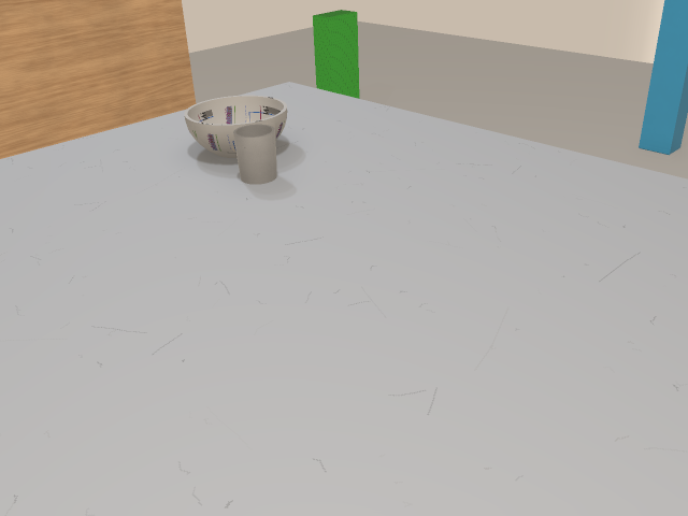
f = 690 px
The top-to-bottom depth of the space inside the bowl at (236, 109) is 4.0 cm.
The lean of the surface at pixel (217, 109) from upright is 11°.
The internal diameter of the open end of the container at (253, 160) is 3.2 cm.
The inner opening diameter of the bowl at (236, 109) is 9.5 cm.
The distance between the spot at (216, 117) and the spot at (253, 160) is 14.3 cm.
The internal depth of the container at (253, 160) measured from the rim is 4.2 cm.
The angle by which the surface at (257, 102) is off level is 82°.
